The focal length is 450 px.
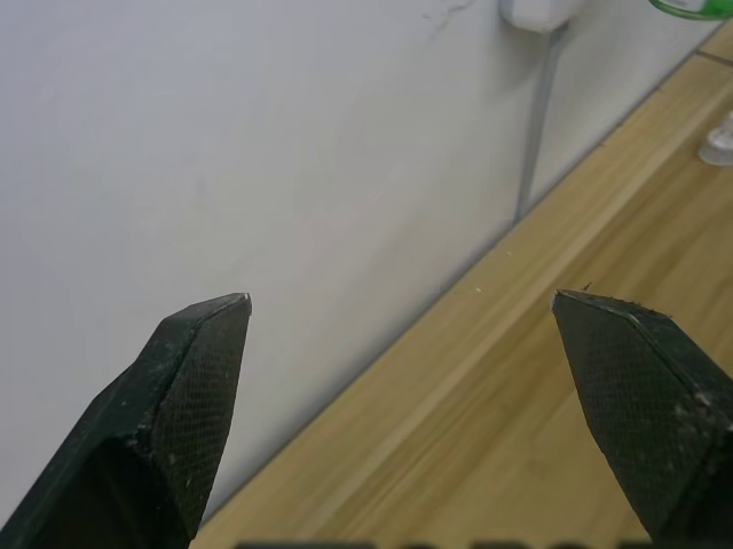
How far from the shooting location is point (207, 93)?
0.162 metres

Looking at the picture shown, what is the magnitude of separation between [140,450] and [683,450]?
74 mm

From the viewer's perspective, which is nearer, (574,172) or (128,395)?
(128,395)

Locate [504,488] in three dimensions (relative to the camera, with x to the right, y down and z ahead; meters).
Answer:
(0.087, 0.131, 0.265)

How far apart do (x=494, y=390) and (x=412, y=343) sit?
0.221ft

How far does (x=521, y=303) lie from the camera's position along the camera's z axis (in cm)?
33.2

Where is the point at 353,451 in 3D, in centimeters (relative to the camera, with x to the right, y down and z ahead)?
(-0.4, 12.2, 30.0)

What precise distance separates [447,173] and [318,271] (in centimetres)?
10.9

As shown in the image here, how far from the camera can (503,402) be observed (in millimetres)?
294

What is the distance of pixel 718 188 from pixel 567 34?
182mm

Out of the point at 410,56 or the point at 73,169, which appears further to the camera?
the point at 410,56

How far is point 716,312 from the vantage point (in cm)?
29.4

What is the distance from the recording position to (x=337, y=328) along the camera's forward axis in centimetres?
30.4

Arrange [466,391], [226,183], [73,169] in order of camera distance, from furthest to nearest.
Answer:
1. [466,391]
2. [226,183]
3. [73,169]

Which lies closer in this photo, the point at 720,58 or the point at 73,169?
the point at 73,169

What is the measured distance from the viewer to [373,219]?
27.0 cm

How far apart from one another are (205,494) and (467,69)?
0.829ft

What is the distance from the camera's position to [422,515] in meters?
0.267

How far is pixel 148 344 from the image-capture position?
73 millimetres

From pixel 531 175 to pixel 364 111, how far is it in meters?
0.219

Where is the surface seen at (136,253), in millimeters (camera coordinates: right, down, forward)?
(-88, -6, 177)

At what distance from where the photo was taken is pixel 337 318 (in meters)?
0.298

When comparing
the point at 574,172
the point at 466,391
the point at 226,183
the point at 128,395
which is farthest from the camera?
the point at 574,172
